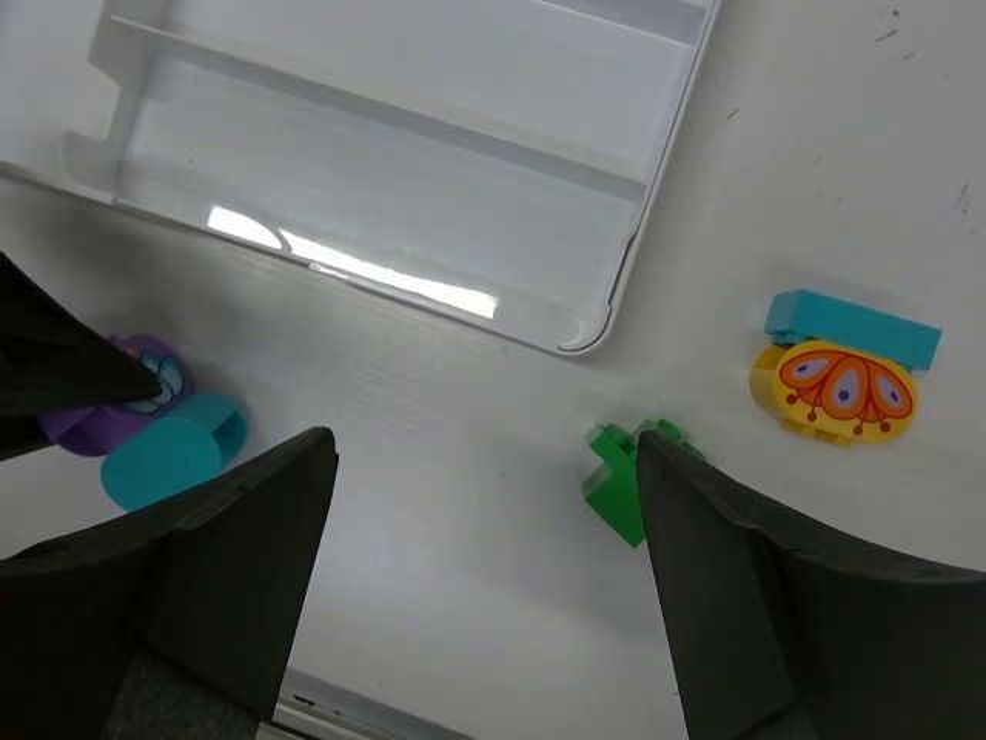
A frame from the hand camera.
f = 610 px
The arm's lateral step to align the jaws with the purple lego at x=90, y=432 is 182 millimeters left.
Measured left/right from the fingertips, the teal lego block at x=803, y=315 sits 136 millimeters right.
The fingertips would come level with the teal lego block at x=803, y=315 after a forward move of 107 millimeters.
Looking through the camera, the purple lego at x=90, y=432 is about 269 millimeters away.
